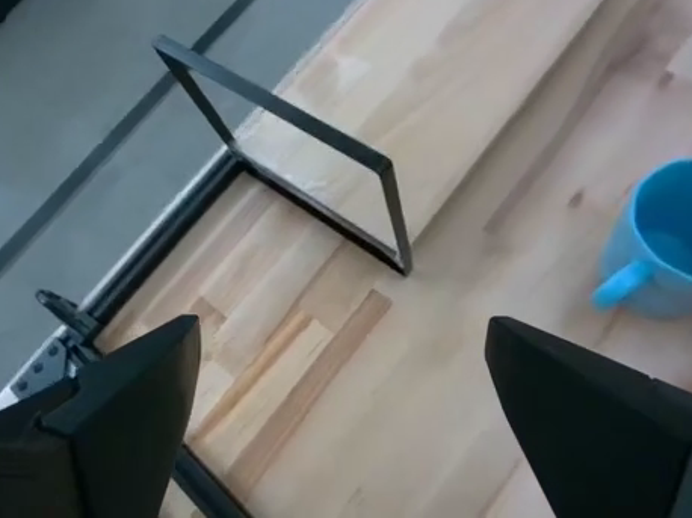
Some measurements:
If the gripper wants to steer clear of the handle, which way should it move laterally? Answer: Left
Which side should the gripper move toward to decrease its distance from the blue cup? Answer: Right
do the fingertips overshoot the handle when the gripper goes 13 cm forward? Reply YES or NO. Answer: NO
